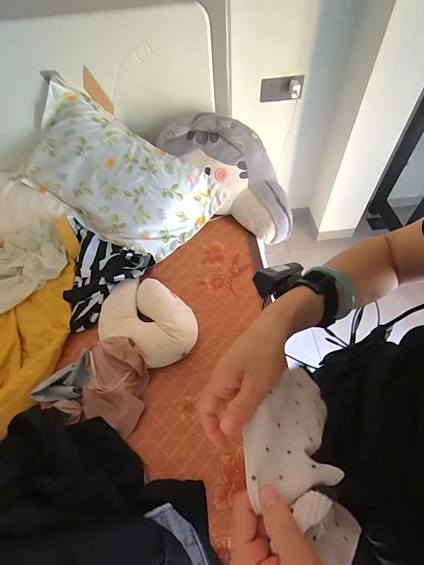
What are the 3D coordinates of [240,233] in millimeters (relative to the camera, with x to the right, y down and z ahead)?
(109, -187, 1099)

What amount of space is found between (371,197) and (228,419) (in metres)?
1.81

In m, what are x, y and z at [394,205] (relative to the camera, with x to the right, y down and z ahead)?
(1.159, -0.489, 1.823)

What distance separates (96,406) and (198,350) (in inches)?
11.87

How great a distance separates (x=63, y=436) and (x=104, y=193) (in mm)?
790

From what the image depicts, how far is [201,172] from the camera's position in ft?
3.40

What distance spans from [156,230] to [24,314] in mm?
517

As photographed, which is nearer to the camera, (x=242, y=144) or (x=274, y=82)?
(x=242, y=144)

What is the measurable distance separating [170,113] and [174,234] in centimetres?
51.1

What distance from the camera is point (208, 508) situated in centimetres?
64.0

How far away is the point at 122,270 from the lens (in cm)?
100.1

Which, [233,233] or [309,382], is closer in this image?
[309,382]

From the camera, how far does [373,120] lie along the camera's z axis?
3.781 ft

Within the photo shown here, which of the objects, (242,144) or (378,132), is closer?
(242,144)

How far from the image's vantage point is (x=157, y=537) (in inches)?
20.72

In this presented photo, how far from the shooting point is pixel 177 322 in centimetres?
80.8

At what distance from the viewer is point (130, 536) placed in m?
0.52

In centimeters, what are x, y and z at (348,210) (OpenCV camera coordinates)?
(78.6, -41.8, 166.1)

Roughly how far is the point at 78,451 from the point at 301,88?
4.734 feet

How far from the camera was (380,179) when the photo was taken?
62.02 inches

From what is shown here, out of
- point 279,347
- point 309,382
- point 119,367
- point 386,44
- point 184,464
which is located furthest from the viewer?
point 386,44

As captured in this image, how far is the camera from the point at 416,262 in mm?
356

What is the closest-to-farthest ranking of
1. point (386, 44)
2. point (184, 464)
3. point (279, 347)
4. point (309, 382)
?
point (279, 347) < point (309, 382) < point (184, 464) < point (386, 44)
